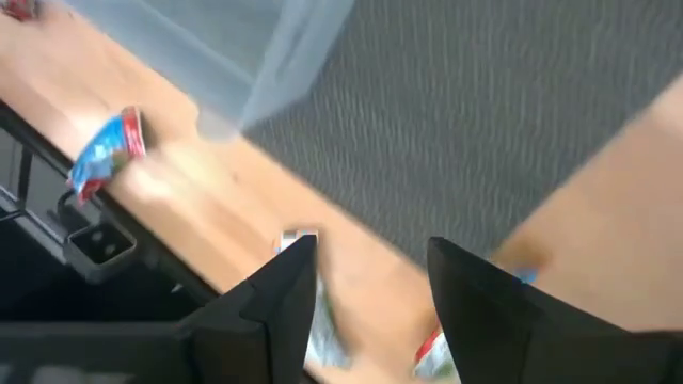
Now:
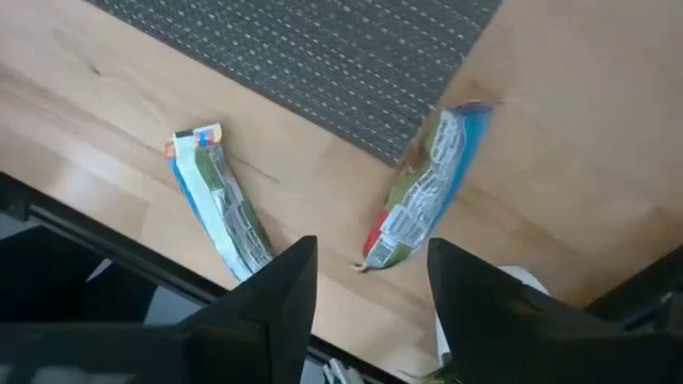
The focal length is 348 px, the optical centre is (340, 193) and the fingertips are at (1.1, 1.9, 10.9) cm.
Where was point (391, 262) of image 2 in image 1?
[438, 373]
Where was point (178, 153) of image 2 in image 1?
[281, 245]
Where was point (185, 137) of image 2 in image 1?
[289, 237]
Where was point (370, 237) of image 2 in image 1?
[425, 345]
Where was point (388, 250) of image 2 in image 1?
[437, 361]
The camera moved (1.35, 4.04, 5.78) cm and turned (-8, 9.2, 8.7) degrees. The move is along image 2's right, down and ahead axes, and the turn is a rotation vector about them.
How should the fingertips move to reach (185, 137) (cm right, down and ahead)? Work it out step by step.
In image 1: (289, 237)
Lens distortion: small
Corrected for the turn = (289, 237) rotated by (8, -9.2, -8.7) degrees = (235, 201)
Shift in y = 201 - 137 = 64 px
Pixels from centre = 201 - 193 = 8 px
Depth = (focal length * move down - pixels from centre * move ahead) / shift = (348 * 4.04 - 8 * 5.78) / 64 = (1405.92 - 46.24) / 64 = 1359.68 / 64 = 21.2 cm
Right of the camera = (x - centre x) * depth / focal length = (185 - 340) * 21.2 / 348 = -9.4 cm
Down from the camera = (y - centre y) * depth / focal length = (137 - 193) * 21.2 / 348 = -3.4 cm
Offset = (right, down, depth) - fingertips = (-9.4, -3.4, 21.2) - (1.1, 1.9, 10.9) = (-10.5, -5.3, 10.3) cm
Would closing now pinch that exact spot? no
